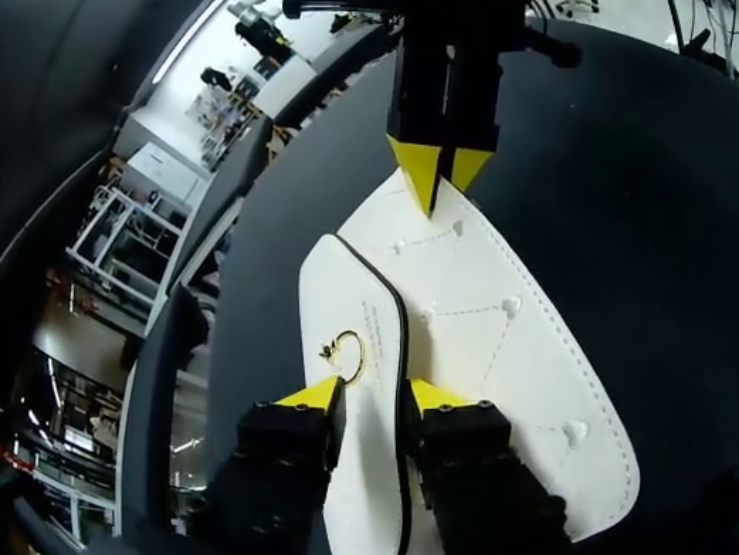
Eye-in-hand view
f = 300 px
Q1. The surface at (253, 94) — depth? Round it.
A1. About 420 cm from the camera.

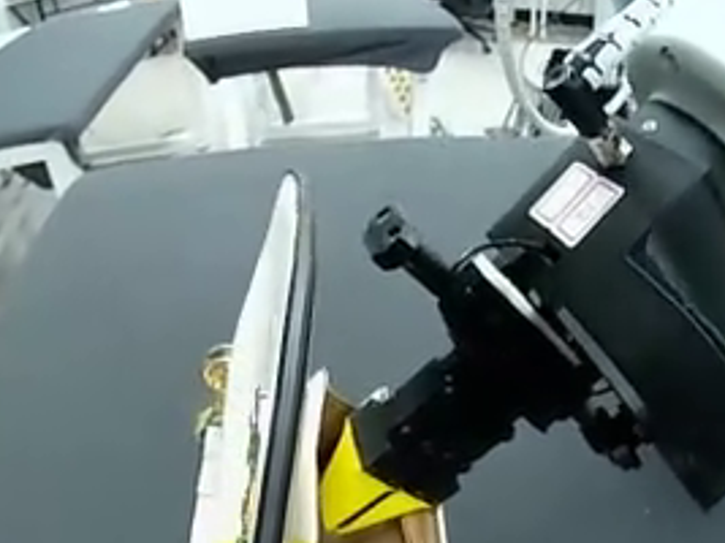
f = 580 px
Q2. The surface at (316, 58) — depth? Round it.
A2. About 142 cm from the camera.

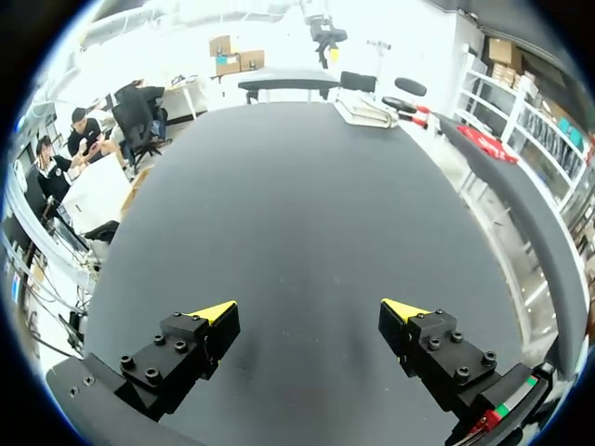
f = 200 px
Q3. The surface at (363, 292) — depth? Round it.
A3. About 20 cm from the camera.

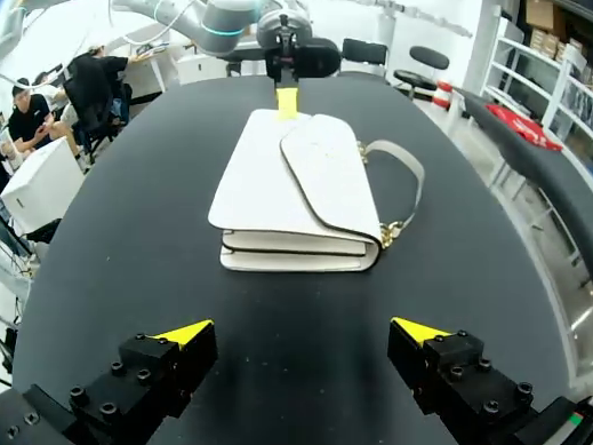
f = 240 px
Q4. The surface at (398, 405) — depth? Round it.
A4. About 13 cm from the camera.

